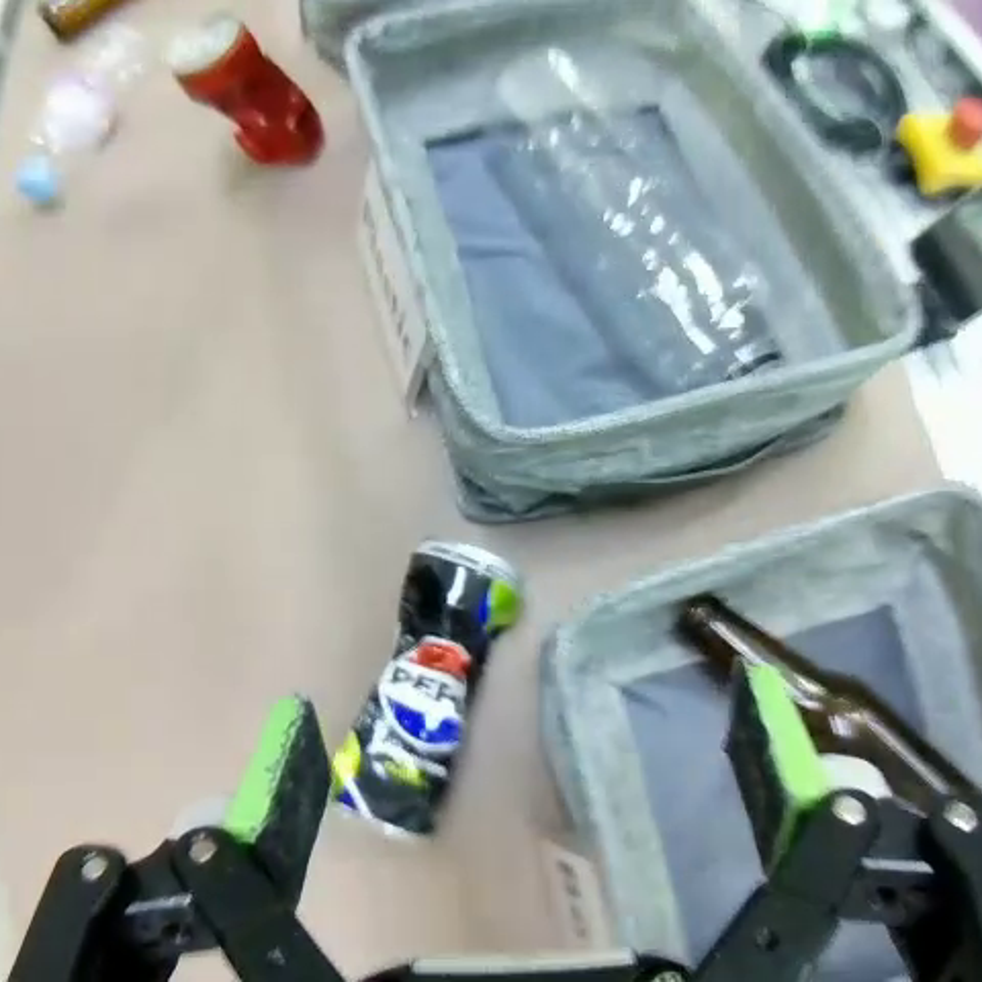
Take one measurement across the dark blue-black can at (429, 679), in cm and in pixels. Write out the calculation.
True size: about 12.5 cm
Edge pixels: (376, 820), (479, 551)
Apparent size = sqrt((479 - 376)^2 + (820 - 551)^2) = 288 px
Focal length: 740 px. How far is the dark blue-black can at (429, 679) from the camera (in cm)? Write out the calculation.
Depth = focal length * true size / apparent size = 740 * 12.5 / 288 = 32.1 cm
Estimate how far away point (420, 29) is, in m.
0.385
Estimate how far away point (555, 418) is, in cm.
37.6
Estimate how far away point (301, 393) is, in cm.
41.3
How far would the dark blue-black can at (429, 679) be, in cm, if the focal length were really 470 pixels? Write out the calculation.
Depth = focal length * true size / apparent size = 470 * 12.5 / 288 = 20.4 cm
